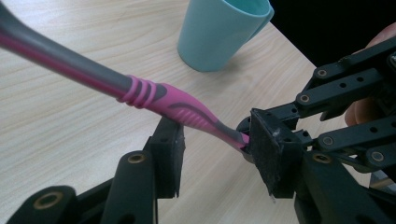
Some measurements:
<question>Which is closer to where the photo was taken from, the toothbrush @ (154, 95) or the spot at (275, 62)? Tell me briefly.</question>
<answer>The toothbrush @ (154, 95), it seems.</answer>
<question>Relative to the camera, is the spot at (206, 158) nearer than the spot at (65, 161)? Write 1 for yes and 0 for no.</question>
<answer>0</answer>
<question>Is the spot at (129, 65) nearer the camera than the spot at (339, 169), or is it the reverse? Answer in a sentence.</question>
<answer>The spot at (339, 169) is closest.</answer>
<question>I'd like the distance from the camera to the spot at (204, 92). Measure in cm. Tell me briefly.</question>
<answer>Close to 26.3 cm.</answer>
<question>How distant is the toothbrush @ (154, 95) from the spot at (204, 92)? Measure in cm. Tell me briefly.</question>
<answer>About 20.3 cm.</answer>
